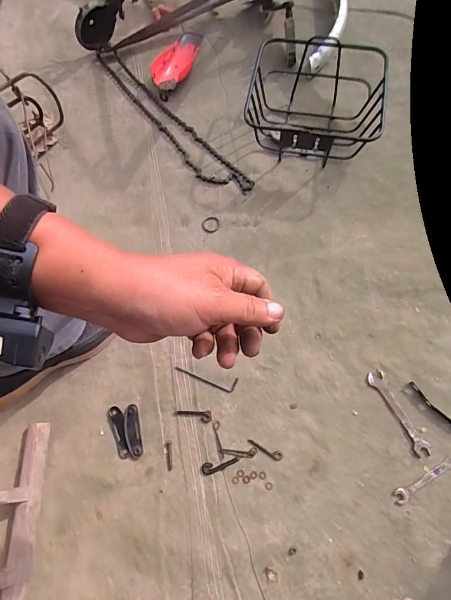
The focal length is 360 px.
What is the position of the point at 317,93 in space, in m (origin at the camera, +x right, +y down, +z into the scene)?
(0.201, -0.453, 0.799)

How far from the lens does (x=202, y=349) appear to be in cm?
29.8

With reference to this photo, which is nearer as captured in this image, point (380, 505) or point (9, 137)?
point (9, 137)

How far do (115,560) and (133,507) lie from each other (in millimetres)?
78

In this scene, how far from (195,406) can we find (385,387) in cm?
32.8

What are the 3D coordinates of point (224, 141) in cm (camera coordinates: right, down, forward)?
(-0.2, -34.4, 79.0)

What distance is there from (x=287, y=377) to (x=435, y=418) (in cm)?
25.5

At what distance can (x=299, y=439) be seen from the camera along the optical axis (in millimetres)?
609

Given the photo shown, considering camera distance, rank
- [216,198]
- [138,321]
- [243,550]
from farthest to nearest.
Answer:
[216,198], [243,550], [138,321]

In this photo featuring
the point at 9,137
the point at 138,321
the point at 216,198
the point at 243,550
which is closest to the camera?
the point at 138,321

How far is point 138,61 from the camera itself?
87.2 cm

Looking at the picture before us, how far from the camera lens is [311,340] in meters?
0.66

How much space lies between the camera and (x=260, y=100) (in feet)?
2.61

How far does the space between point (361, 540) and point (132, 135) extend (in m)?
0.88

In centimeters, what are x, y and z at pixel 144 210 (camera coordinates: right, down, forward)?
(-16.9, -18.8, 76.0)

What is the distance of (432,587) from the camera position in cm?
53.3

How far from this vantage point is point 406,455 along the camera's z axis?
594 millimetres

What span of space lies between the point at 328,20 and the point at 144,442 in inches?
38.62

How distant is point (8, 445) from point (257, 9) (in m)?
1.08

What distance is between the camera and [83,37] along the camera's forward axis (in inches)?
33.41

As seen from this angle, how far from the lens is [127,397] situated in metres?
0.64

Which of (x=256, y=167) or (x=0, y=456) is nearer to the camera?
(x=0, y=456)

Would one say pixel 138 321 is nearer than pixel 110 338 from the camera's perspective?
Yes
